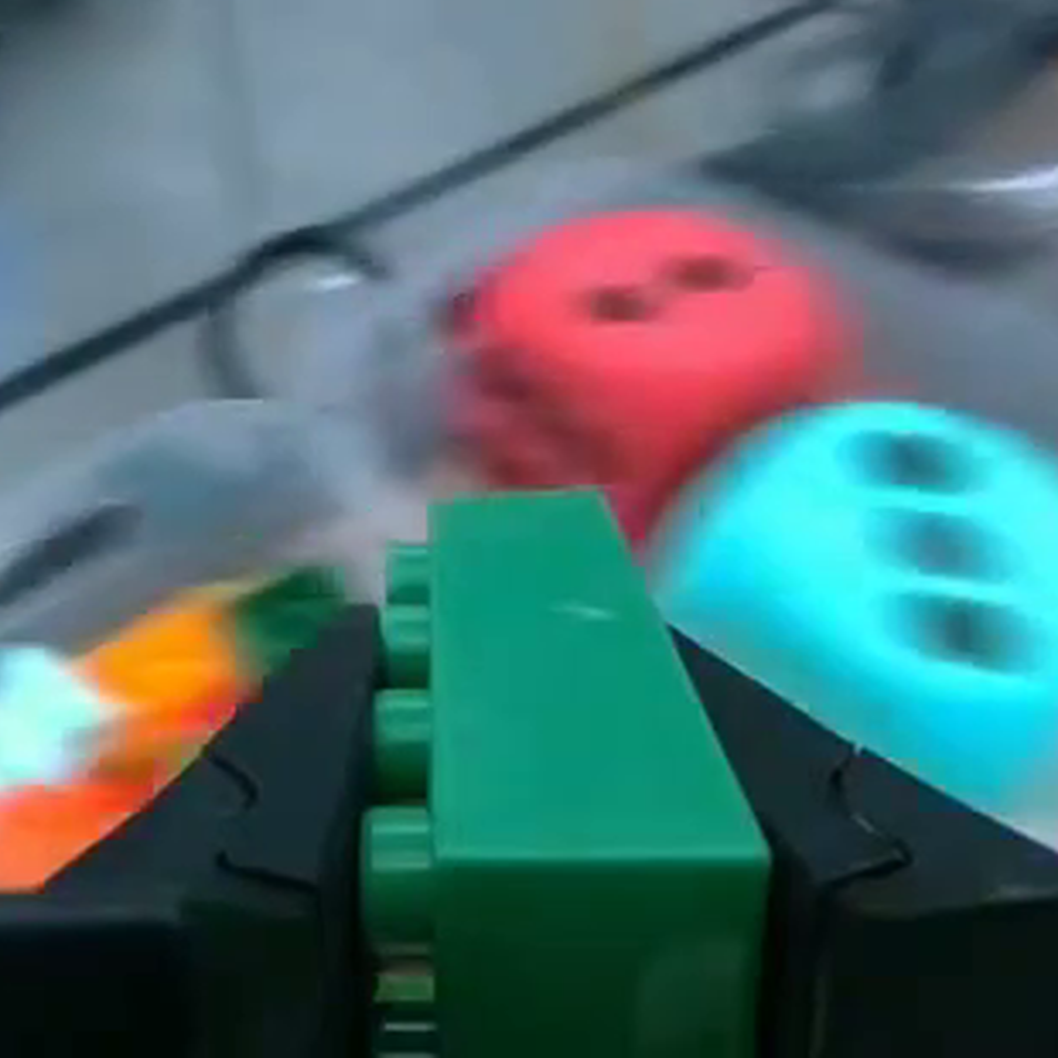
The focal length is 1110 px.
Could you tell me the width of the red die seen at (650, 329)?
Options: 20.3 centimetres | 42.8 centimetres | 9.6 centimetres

9.6 centimetres

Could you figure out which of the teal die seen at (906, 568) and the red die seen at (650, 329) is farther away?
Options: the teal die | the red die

the red die

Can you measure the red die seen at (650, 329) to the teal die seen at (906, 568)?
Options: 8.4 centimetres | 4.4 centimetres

8.4 centimetres

